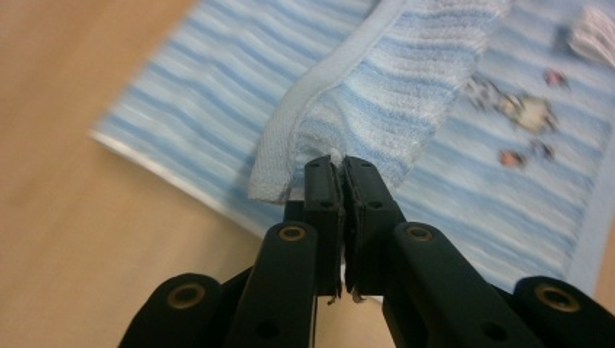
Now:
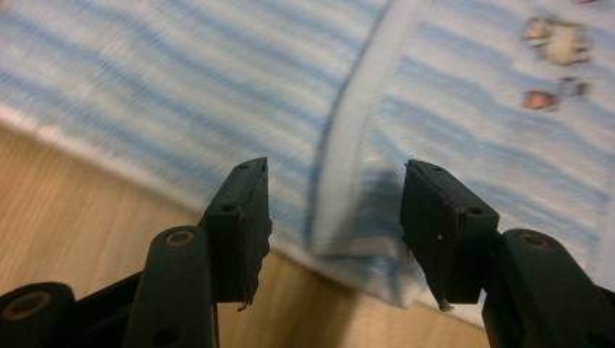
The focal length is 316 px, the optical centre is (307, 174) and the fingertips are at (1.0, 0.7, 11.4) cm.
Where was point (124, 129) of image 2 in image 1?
[188, 159]
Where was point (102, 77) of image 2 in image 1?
[179, 123]
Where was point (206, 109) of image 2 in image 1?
[244, 147]
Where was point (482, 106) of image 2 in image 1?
[459, 159]
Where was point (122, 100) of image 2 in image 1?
[190, 140]
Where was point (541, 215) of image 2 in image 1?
[510, 252]
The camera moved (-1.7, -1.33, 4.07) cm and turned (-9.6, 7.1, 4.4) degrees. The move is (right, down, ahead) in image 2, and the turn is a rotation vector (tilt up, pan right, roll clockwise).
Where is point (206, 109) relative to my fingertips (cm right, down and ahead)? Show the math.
Match in image 1: (244, 147)
Lens distortion: small, but there's too little parallax to triangulate reliably
Depth by eye ≈ 13.3 cm
Right of the camera = (x - centre x) · depth / focal length = (206 - 307) · 13.3 / 316 = -4.3 cm
Down from the camera = (y - centre y) · depth / focal length = (109 - 174) · 13.3 / 316 = -2.7 cm
From the fingertips = (right, down, depth) - fingertips = (-4.3, -2.7, 13.3) - (1.0, 0.7, 11.4) = (-5.3, -3.4, 1.9) cm
Between the fingers? no
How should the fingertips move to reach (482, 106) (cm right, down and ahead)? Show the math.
Match in image 1: (459, 159)
Lens distortion: small
Corrected for the turn = (459, 159) rotated by (9.6, -7.1, -4.4) degrees = (413, 97)
Shift in x = 413 - 482 = -69 px
Pixels from centre = 413 - 307 = 106 px
Depth = (focal length · move right - pixels from centre · move ahead) / shift = (316 · (-1.7) - 106 · 4.07) / (-69) = (-537.2 - 431.42) / (-69) = -968.62 / (-69) = 14.0 cm
Right of the camera = (x - centre x) · depth / focal length = (482 - 307) · 14.0 / 316 = 7.8 cm
Down from the camera = (y - centre y) · depth / focal length = (106 - 174) · 14.0 / 316 = -3.0 cm
From the fingertips = (right, down, depth) - fingertips = (7.8, -3.0, 14.0) - (1.0, 0.7, 11.4) = (6.8, -3.7, 2.6) cm
Between the fingers? no
